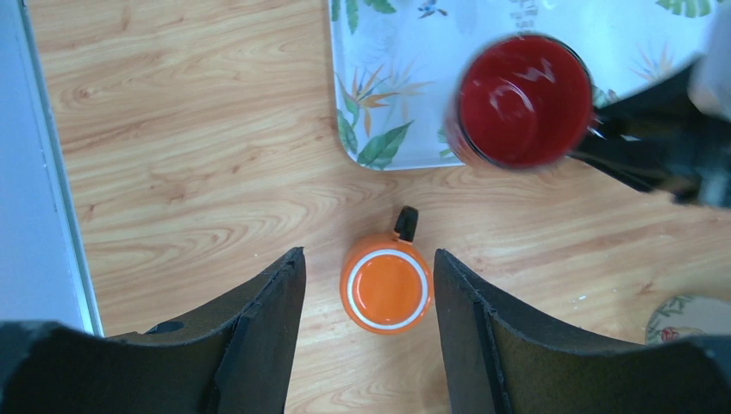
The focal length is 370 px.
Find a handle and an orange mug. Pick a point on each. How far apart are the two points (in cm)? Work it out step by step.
Handle: pixel (404, 228), depth ≈ 34.2 cm
Orange mug: pixel (387, 285), depth ≈ 32.5 cm
Offset across the image ≈ 5.1 cm
Depth offset = 34.2 - 32.5 = 1.7 cm
Straight-line distance = sqrt(offset across the image^2 + depth offset^2) = sqrt(5.1^2 + 1.7^2) = 5.4 cm
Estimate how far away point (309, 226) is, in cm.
40.6
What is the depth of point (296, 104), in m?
0.406
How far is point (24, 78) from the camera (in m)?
0.413
